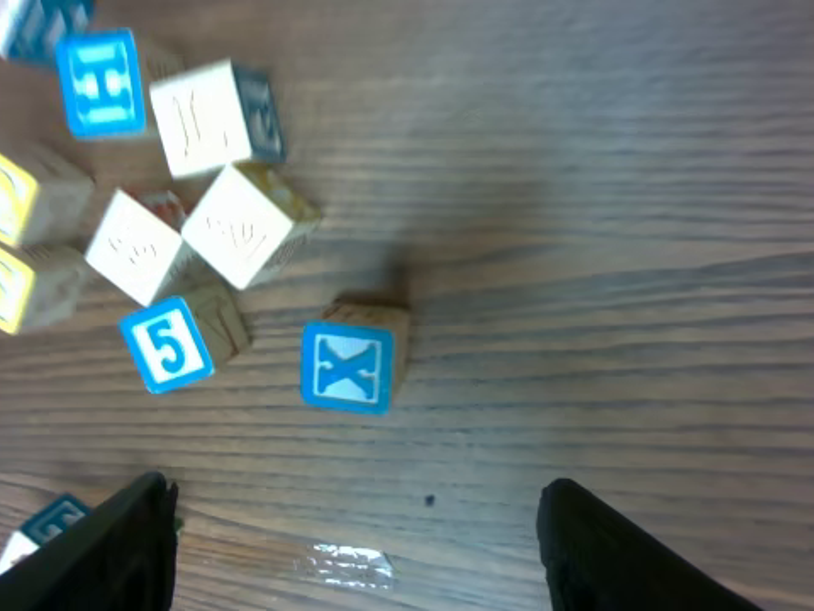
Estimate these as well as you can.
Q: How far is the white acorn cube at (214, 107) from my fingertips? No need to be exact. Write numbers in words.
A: thirteen centimetres
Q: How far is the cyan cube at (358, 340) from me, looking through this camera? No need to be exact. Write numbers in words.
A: eighteen centimetres
